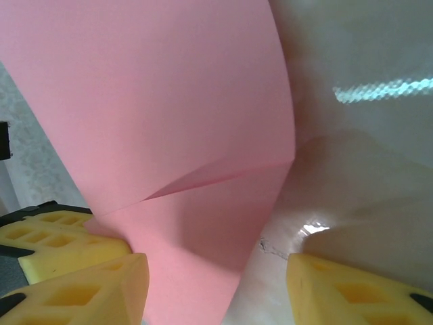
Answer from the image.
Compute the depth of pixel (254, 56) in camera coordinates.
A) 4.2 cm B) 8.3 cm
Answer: B
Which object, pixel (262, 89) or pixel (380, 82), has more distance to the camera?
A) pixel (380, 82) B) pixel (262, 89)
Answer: B
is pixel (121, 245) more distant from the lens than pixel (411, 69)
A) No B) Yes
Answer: B
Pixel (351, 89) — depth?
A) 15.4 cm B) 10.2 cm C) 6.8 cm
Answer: C
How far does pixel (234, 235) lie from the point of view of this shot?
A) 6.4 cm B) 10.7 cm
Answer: B
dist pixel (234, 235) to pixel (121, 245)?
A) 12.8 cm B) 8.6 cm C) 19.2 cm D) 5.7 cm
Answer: D
